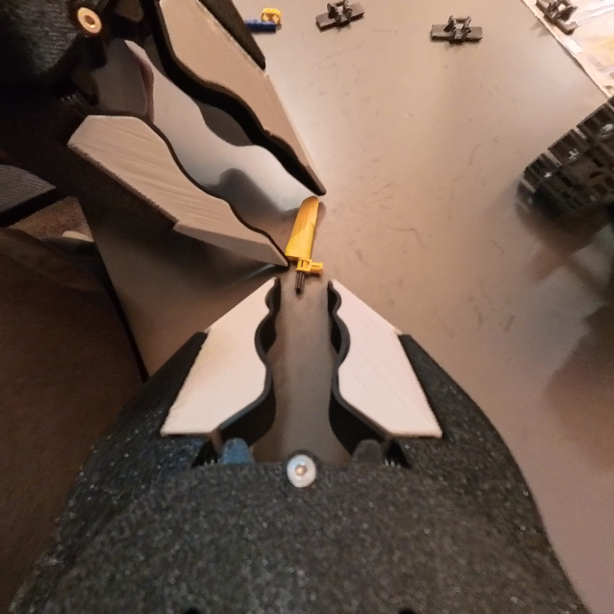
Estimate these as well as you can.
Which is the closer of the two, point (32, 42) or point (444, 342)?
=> The nearer one is point (32, 42).
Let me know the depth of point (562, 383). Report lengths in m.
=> Depth: 0.142 metres.
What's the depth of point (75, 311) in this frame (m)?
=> That's 0.137 metres.
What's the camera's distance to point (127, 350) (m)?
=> Somewhere near 0.143 metres.
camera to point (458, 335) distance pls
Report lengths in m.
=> 0.149 metres from the camera.
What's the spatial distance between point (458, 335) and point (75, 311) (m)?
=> Somewhere around 0.211 metres.
